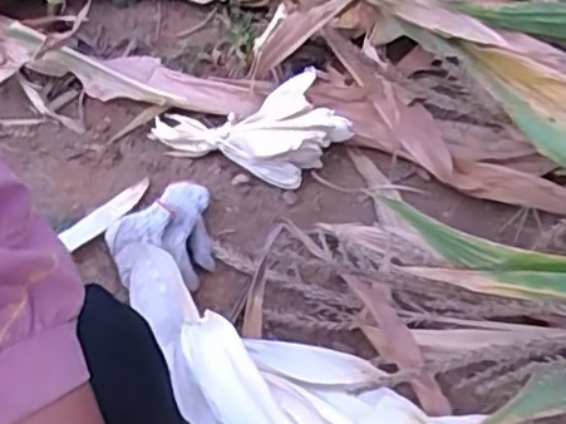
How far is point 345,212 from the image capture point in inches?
38.73

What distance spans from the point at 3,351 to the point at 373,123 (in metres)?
0.804

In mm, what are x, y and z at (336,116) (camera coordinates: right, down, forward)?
(71, -127, 989)

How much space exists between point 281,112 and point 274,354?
330 millimetres

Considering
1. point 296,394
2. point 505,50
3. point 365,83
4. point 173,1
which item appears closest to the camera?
point 296,394

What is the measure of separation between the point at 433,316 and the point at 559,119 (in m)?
0.264

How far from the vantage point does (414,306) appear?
31.46 inches

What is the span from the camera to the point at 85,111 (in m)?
1.104

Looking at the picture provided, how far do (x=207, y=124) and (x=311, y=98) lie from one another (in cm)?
15.6

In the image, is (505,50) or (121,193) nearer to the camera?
(505,50)

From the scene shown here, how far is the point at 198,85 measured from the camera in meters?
1.079

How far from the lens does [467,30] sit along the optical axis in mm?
924

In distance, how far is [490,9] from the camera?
35.43 inches

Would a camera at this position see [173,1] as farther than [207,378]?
Yes

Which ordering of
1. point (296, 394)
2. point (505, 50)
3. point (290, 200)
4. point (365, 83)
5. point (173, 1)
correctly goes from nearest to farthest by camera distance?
point (296, 394) → point (505, 50) → point (290, 200) → point (365, 83) → point (173, 1)

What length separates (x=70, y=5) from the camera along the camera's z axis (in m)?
1.138

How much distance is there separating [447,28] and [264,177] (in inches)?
11.75

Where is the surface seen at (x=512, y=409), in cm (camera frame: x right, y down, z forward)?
(20.9, 18.0, 68.5)

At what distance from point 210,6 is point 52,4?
24.4 cm

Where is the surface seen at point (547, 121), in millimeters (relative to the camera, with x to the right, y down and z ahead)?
(297, -102, 843)

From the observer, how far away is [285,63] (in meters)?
1.137

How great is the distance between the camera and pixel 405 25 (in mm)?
973

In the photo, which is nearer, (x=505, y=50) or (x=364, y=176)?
(x=505, y=50)
